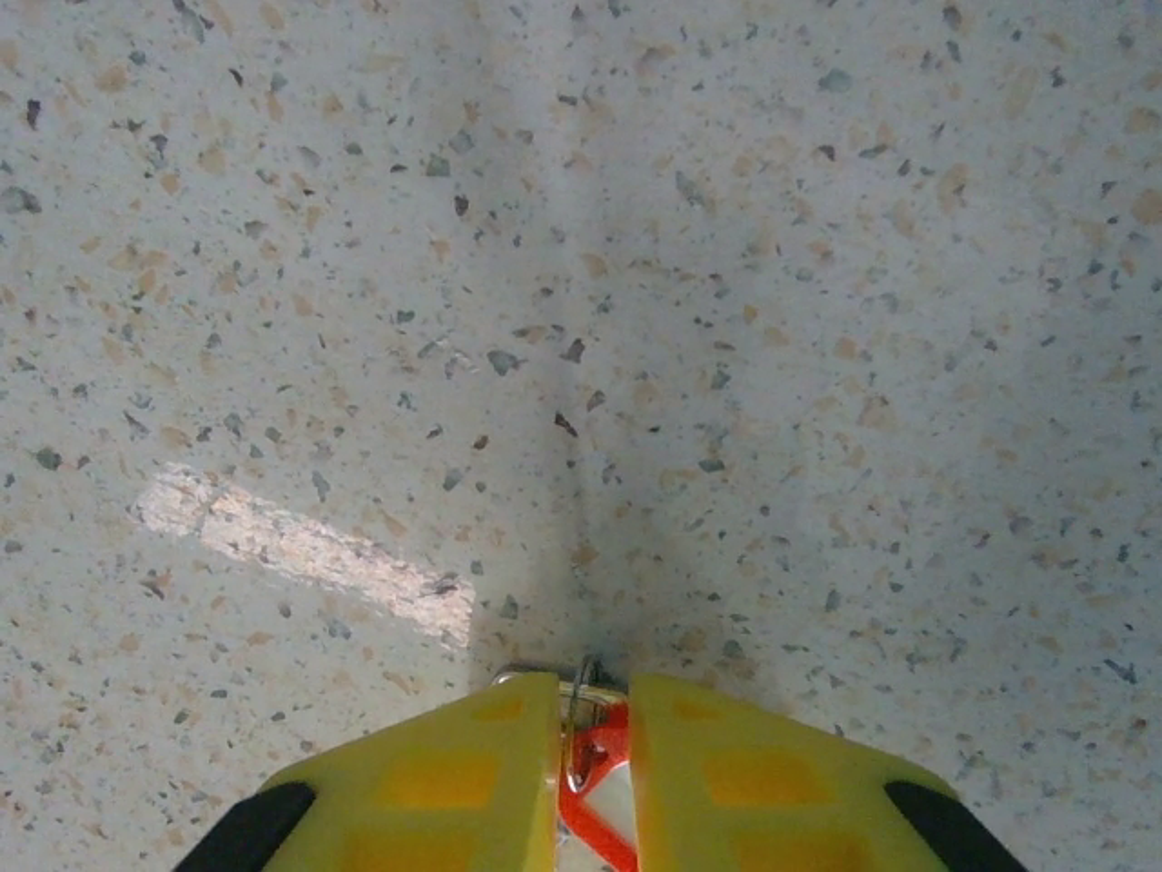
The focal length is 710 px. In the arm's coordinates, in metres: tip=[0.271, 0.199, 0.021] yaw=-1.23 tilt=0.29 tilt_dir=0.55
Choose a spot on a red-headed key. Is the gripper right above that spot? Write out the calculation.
Red-headed key: at (600, 785)
Where the gripper would land: (598, 664)
Error right in the picture ≈ 0.000 m
Error up in the picture ≈ -0.020 m
Picture right, in the arm's axes = (cos(yaw), sin(yaw)) = (cos(-1.23), sin(-1.23)) = (0.334, -0.942)
Picture up, in the arm's axes = (-sin(yaw), cos(yaw)) = (0.942, 0.334)
Move = error right * picture right + error up * picture up = 0.000 * (0.334, -0.942) + (-0.020) * (0.942, 0.334) = (-0.019, -0.007) m
New position = tip + move = (0.271, 0.199) + (-0.019, -0.007) = (0.252, 0.192) m
Length of the move = sqrt((-0.019)^2 + (-0.007)^2) = 0.02025 m
Lined up (within 0.02 m)? 0.02025 >= 0.02, so no
